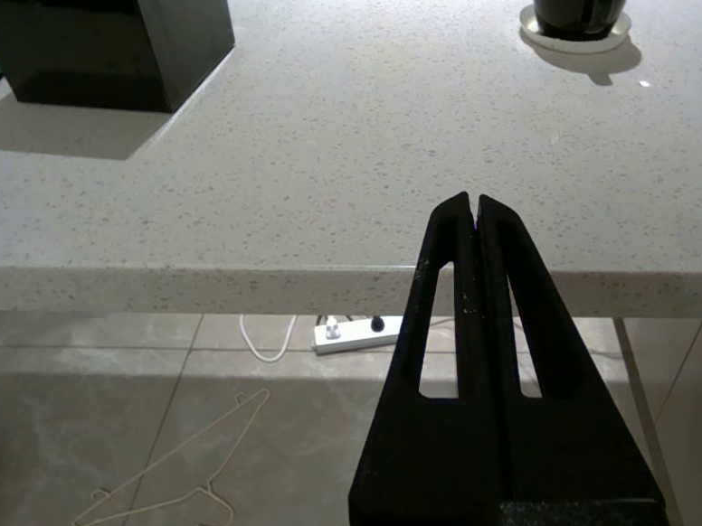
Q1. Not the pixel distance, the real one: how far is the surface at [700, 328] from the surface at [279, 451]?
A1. Straight line: 31.9 inches.

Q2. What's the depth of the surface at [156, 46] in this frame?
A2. About 17.3 inches.

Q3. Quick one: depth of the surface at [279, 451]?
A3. Estimated at 47.4 inches.

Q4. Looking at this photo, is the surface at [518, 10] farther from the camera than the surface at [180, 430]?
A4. no

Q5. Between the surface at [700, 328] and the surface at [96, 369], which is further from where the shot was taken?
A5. The surface at [96, 369], I'd say.

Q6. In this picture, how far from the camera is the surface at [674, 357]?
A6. Close to 37.4 inches.

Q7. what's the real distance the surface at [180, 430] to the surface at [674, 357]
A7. About 38.2 inches, straight-line.

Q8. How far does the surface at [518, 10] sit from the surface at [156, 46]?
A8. It's about 14.2 inches.

